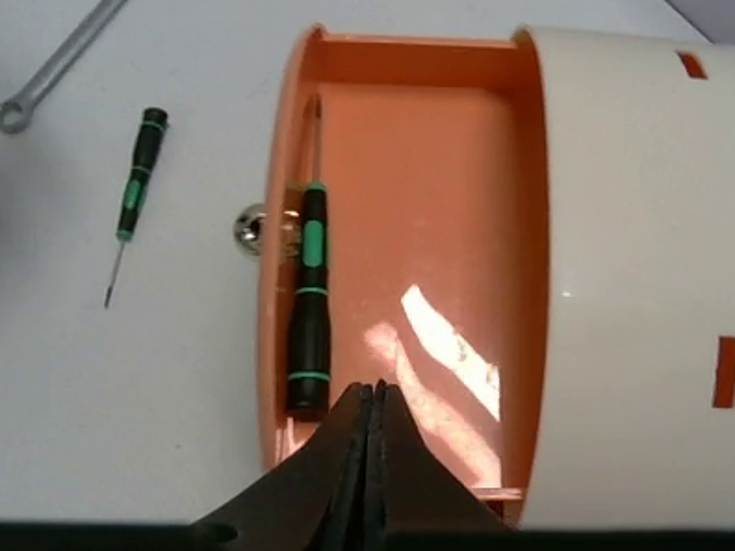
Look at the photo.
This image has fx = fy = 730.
[INFO] the small screwdriver near (x=136, y=190) z-depth: 51 centimeters
[INFO] closer one (the wrench near (x=80, y=41), pixel (x=496, y=132)): Pixel (x=496, y=132)
[INFO] pixel (x=379, y=371) depth (from camera): 27 centimeters
[INFO] pixel (x=695, y=295) depth from viewpoint: 21 centimeters
